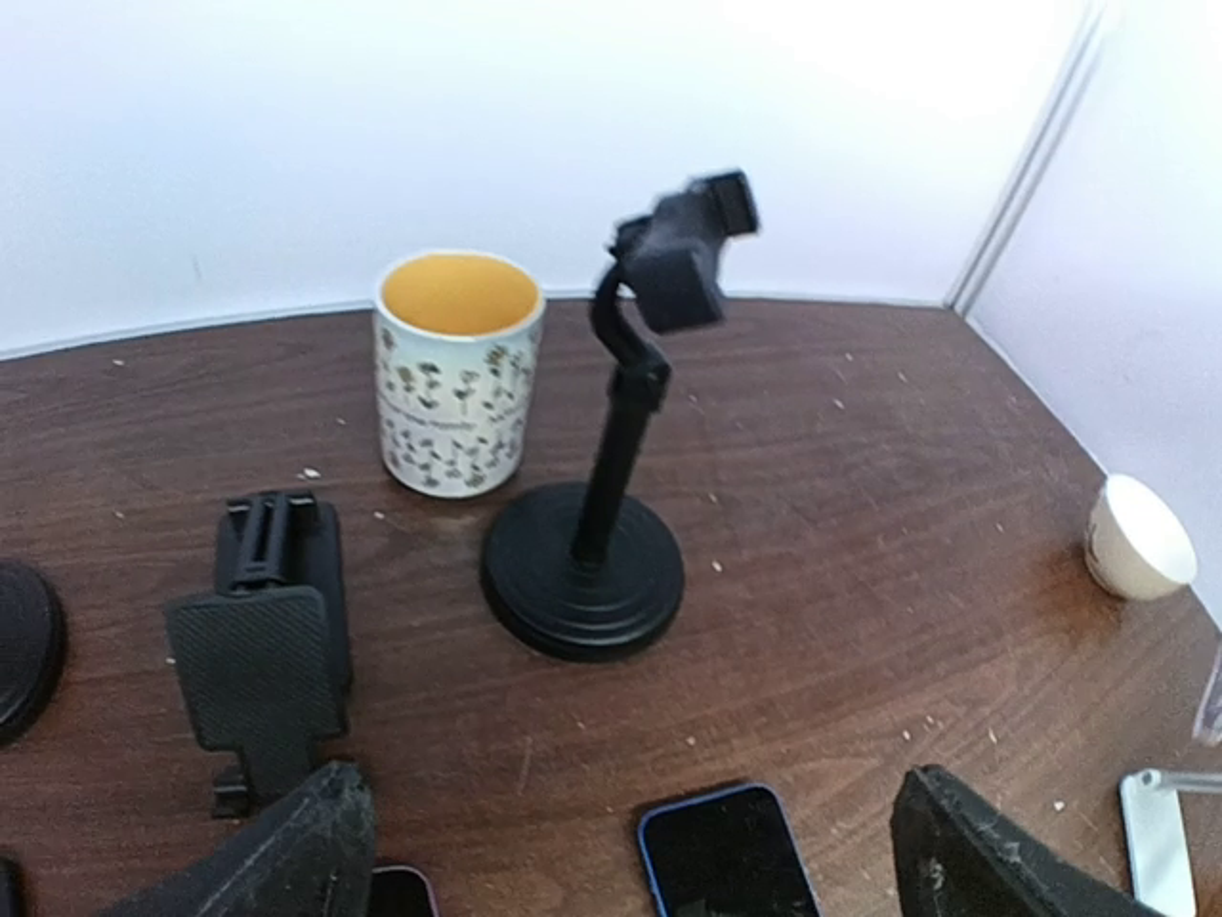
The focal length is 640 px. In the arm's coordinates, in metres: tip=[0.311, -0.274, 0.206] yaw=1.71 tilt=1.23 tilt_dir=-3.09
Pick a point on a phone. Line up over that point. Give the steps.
Phone: at (718, 851)
Going straight down, the gripper lands: below the image
Gap right in the image ≈ 0.083 m
Gap up in the image ≈ 0.037 m
Image right, in the arm's axes = (cos(yaw), sin(yaw)) = (cos(1.71), sin(1.71)) = (-0.139, 0.990)
Image up, in the arm's axes = (-sin(yaw), cos(yaw)) = (-0.990, -0.139)
Move = gap right × image right + gap up × image up = 0.083 × (-0.139, 0.990) + 0.037 × (-0.990, -0.139) = (-0.048, 0.077) m
Goal = tip + move = (0.311, -0.274) + (-0.048, 0.077) = (0.263, -0.197) m
Distance to move = √((-0.048)² + 0.077²) = 0.091 m
Lined up to begin with (within 0.02 m)? 0.091 ≥ 0.02, so no
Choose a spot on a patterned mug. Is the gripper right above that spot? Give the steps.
Patterned mug: at (461, 314)
Going straight down, the gripper lands: below the image
Gap right in the image ≈ -0.079 m
Gap up in the image ≈ 0.288 m
Image right, in the arm's axes = (cos(yaw), sin(yaw)) = (cos(1.71), sin(1.71)) = (-0.139, 0.990)
Image up, in the arm's axes = (-sin(yaw), cos(yaw)) = (-0.990, -0.139)
Move = gap right × image right + gap up × image up = -0.079 × (-0.139, 0.990) + 0.288 × (-0.990, -0.139) = (-0.274, -0.118) m
Goal = tip + move = (0.311, -0.274) + (-0.274, -0.118) = (0.037, -0.392) m
Distance to move = √((-0.274)² + (-0.118)²) = 0.298 m
Lined up (within 0.02 m)? 0.298 ≥ 0.02, so no
